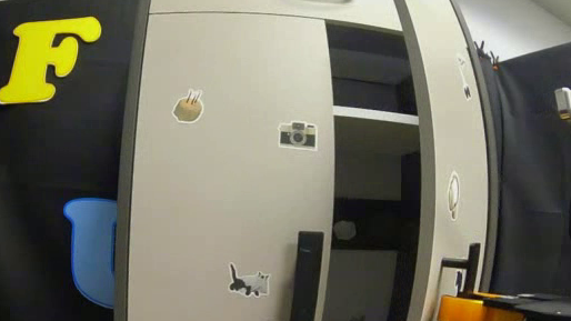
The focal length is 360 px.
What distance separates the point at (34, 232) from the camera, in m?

0.713 m

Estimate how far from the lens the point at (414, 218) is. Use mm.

733 mm

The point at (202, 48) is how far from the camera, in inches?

18.4 in

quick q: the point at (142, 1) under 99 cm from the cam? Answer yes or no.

yes

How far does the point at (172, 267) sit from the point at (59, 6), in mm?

990 mm

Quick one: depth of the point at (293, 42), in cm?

48.8 cm

